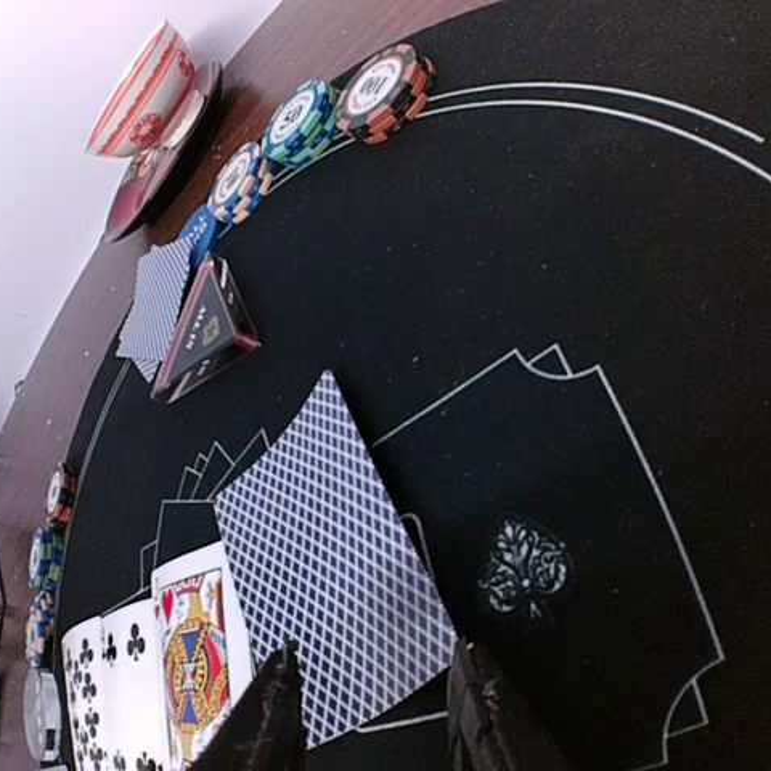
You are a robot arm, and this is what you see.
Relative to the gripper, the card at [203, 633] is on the left.
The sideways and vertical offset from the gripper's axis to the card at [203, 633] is 2.2 in to the left and 1.9 in down.
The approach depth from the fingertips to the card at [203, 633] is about 1.9 in.
